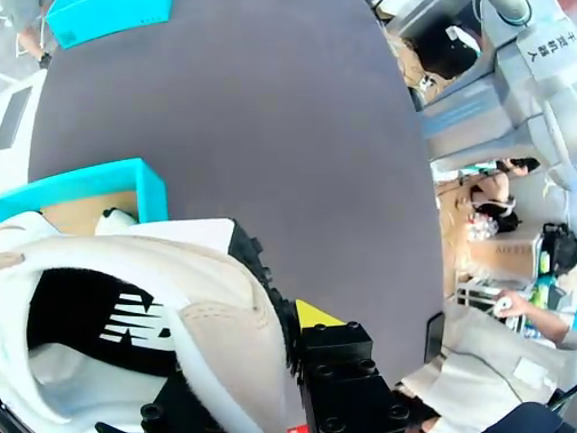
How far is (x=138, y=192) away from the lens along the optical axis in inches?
9.42

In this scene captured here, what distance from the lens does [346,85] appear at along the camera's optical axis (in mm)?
506

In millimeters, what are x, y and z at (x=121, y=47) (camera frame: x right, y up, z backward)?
(-371, 380, -344)

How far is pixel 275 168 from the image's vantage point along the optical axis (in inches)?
17.29

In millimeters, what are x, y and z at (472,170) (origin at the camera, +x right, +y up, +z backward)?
(1067, 250, -1081)

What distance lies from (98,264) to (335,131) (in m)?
0.492

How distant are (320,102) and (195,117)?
262 mm

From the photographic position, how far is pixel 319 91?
1.576 feet

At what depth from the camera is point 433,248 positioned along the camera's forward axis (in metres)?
0.560

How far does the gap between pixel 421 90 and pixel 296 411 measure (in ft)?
7.368

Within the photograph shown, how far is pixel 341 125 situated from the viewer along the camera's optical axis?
490 mm

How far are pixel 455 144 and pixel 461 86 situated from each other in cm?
24.4

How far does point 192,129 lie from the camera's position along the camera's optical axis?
0.395 m

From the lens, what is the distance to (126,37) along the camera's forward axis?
34.6 cm

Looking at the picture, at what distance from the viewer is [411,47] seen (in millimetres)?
1728

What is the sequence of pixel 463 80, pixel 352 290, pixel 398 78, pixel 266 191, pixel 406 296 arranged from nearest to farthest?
pixel 266 191, pixel 352 290, pixel 406 296, pixel 398 78, pixel 463 80

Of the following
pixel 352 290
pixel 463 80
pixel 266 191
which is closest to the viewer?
pixel 266 191

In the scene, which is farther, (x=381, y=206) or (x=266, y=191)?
(x=381, y=206)

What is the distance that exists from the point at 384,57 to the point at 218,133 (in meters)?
0.544

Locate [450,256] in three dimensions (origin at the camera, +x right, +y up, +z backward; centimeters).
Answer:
(133.2, -33.5, -164.2)

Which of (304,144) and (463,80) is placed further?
(463,80)

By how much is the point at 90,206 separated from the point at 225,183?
0.844ft
